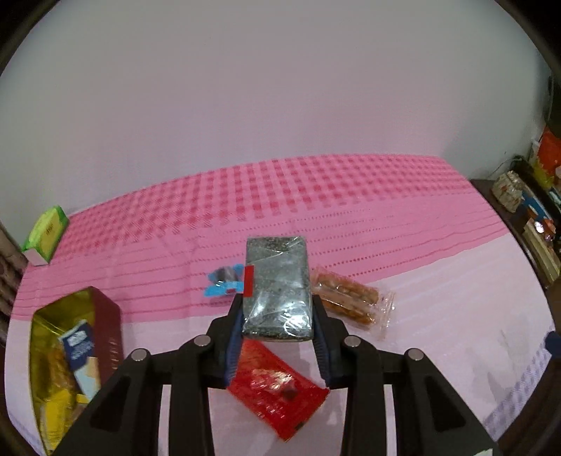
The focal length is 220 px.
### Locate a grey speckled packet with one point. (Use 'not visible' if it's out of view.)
[276, 280]

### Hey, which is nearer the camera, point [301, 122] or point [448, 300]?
That would be point [448, 300].

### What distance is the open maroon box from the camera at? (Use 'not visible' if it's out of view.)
Estimated at 6.9 inches.

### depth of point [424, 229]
11.0 inches or so.

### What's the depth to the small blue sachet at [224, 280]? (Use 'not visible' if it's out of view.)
Estimated at 8.4 inches.

